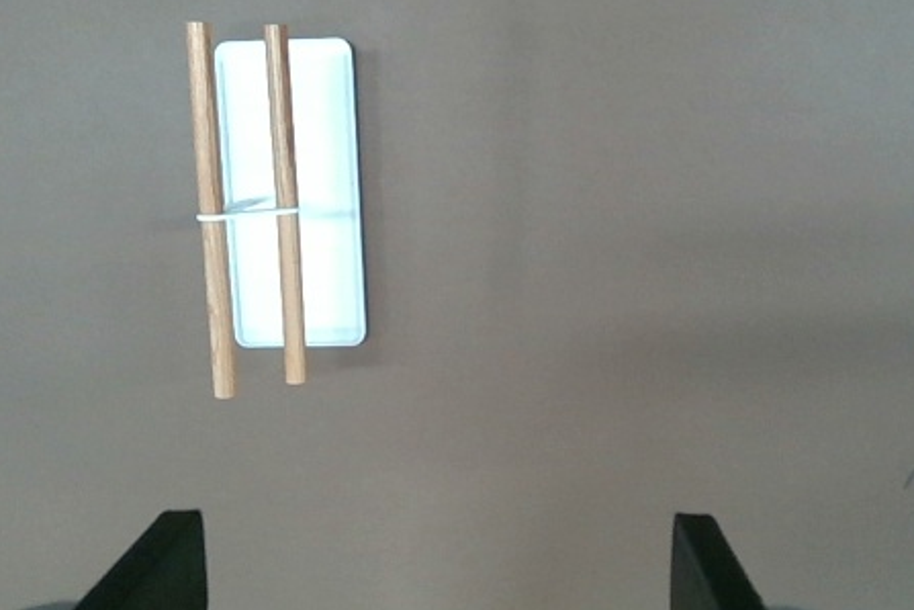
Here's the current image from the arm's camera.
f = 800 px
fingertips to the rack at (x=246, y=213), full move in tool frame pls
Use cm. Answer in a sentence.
Using the gripper's own axes, the move from the fingertips to the rack at (x=246, y=213) is 14.8 centimetres to the left, 6.2 centimetres up and 35.6 centimetres forward.
